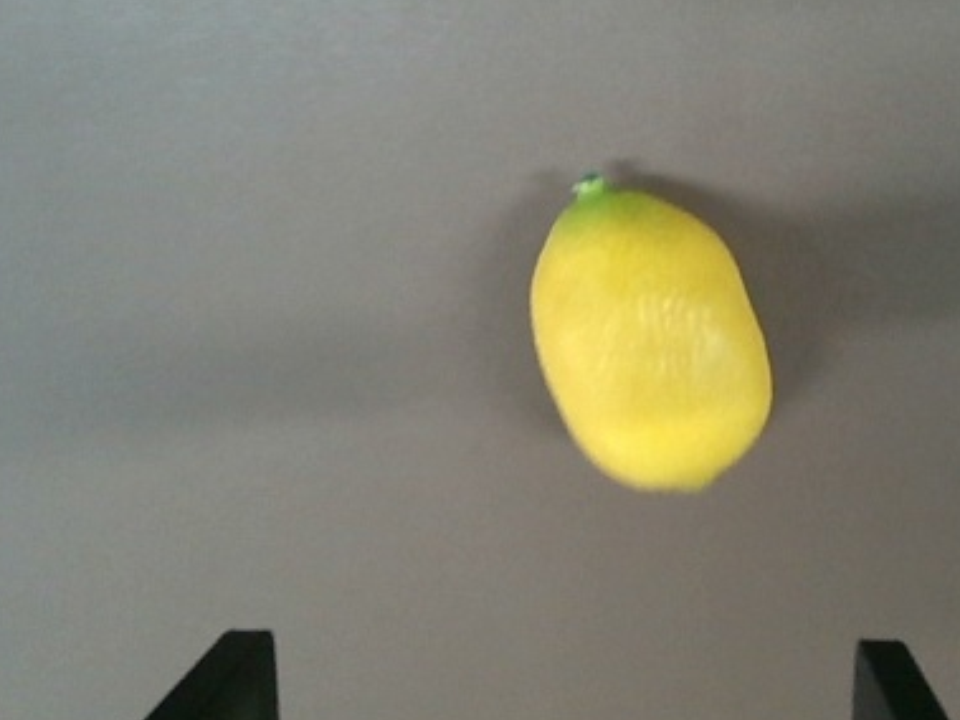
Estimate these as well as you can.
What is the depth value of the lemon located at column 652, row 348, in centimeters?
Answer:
From the lens, the lemon located at column 652, row 348 is about 25.4 cm away.
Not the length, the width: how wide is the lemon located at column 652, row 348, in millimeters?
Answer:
Measured across, the lemon located at column 652, row 348 comes to 58 mm.
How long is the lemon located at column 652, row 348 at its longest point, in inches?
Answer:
The maximum extent of the lemon located at column 652, row 348 is roughly 3.6 in.
